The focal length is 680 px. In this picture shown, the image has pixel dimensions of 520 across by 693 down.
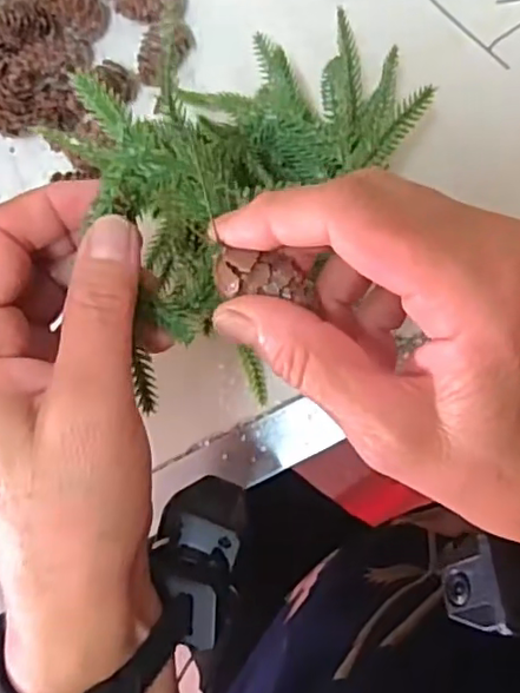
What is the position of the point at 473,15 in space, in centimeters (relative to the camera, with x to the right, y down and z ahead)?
(11.1, -17.1, 33.7)

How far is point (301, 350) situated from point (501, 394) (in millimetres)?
53

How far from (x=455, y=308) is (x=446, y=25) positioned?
246mm

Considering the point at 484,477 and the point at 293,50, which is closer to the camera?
the point at 484,477

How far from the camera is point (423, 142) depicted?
0.337 metres

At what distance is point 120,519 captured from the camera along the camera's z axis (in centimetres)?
19.9

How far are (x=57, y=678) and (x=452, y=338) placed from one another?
0.508 ft

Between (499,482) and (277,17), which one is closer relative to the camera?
(499,482)

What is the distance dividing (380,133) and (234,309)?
0.439 ft

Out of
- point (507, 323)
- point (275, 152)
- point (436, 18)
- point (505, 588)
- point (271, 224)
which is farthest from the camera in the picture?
point (436, 18)

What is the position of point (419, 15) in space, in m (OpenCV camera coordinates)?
(0.083, -0.173, 0.342)

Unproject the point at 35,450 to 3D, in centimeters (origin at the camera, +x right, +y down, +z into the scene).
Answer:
(-6.1, 2.8, 19.0)

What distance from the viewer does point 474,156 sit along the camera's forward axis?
13.16 inches

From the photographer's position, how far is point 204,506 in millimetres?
270

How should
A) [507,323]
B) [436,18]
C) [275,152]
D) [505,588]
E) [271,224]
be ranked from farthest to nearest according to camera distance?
[436,18], [275,152], [505,588], [271,224], [507,323]

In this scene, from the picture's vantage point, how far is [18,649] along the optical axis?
213mm

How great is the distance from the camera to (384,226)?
0.528 ft

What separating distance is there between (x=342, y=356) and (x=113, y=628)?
110 mm

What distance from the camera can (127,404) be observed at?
19.9 cm

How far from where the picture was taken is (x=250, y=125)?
302 mm

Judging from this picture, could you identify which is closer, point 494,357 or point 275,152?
point 494,357

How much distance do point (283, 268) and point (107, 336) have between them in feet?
0.178

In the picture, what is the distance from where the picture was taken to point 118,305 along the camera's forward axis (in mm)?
202
